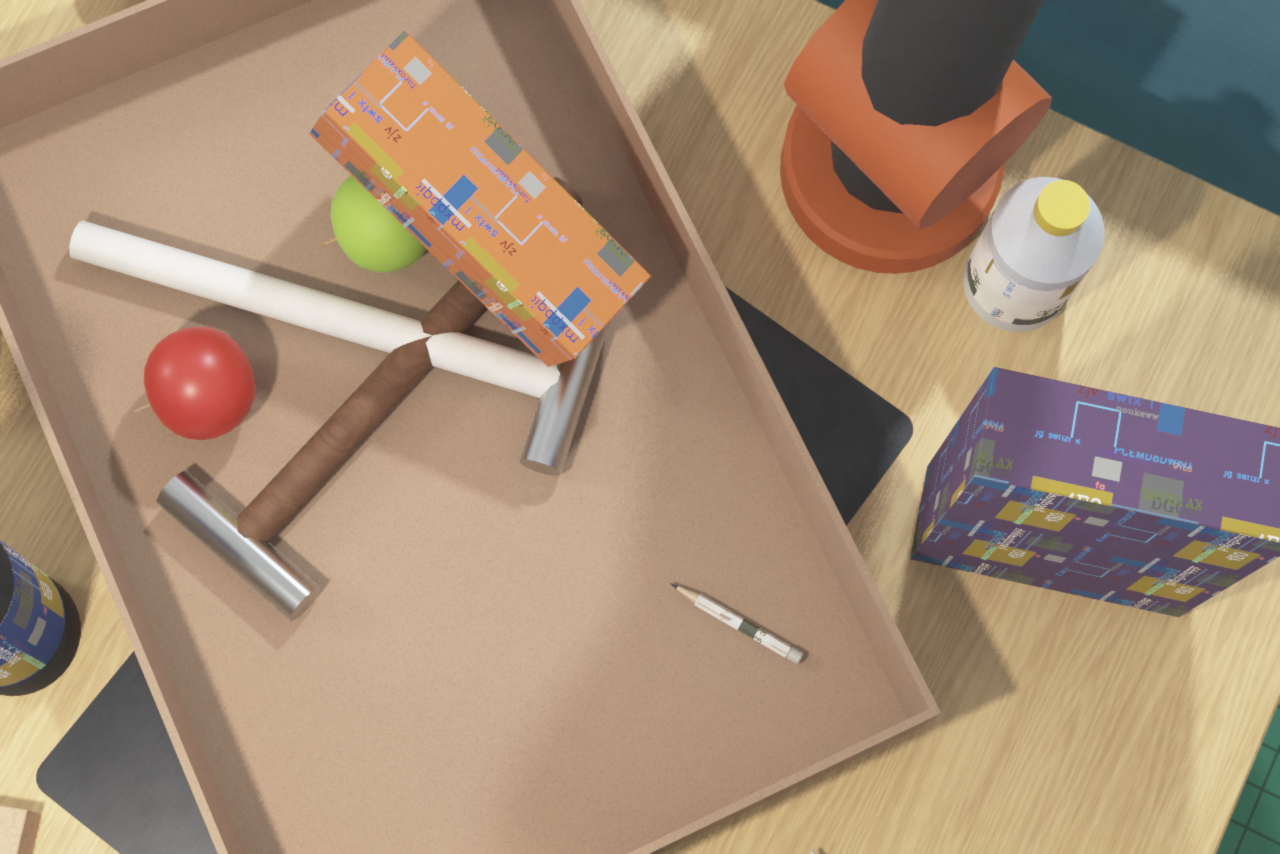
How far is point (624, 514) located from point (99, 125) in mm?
425

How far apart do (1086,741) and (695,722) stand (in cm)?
23.7

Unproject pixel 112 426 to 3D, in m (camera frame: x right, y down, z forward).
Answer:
(-0.327, 0.000, 1.264)

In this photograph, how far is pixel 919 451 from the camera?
1277 mm

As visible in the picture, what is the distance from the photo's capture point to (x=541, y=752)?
121.9cm

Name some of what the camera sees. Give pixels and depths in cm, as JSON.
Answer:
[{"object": "pencil", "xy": [742, 625], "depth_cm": 123.5}, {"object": "hammer", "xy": [362, 329], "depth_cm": 126.0}]

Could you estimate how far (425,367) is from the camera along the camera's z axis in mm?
1261

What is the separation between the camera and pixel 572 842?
1206 millimetres

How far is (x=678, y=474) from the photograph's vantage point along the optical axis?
1266mm

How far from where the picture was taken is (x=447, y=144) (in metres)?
1.17

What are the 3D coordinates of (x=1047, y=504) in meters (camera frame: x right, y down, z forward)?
(0.214, 0.041, 1.071)

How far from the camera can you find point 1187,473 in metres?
1.05

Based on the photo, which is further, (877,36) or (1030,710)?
(1030,710)

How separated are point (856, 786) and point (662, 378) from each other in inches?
10.96

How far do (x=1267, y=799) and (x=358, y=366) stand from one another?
3.927 feet

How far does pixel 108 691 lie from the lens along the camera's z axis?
1.23 meters

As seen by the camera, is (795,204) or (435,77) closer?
(435,77)
